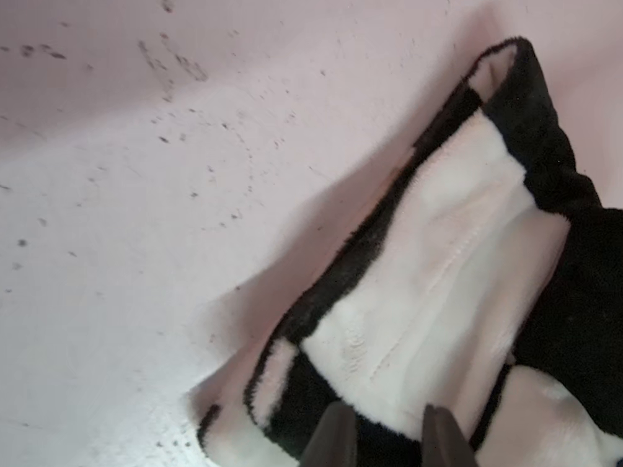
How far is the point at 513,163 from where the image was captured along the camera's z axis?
0.746ft

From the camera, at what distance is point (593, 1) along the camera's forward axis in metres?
0.27

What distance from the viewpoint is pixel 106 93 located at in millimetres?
165

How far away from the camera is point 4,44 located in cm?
15.2

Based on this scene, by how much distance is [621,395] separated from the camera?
0.20 m

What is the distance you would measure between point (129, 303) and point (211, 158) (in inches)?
2.40

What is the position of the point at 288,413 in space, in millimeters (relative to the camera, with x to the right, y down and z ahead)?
(-8, 70, 187)

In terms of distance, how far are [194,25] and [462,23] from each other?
0.489 feet

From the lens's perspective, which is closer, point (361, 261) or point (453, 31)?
point (361, 261)

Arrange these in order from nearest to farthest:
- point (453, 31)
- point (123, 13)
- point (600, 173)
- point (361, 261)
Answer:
point (123, 13)
point (361, 261)
point (453, 31)
point (600, 173)

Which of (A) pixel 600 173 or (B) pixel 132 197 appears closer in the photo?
(B) pixel 132 197

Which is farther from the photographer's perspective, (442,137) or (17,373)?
(442,137)

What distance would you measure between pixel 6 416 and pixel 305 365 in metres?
0.10

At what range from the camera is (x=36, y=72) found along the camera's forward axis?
0.16m

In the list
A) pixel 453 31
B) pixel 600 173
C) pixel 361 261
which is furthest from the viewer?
pixel 600 173

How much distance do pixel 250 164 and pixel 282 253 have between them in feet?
0.14

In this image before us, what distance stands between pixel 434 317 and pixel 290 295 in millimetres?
85

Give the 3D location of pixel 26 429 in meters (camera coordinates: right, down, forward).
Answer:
(-0.097, 0.063, 0.172)

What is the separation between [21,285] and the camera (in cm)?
16.4

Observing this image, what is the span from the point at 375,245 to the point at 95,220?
0.11m

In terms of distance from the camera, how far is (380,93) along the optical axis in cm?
21.0

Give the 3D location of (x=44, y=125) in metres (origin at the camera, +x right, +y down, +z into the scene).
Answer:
(-0.090, -0.036, 0.159)

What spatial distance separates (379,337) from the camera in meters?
0.21
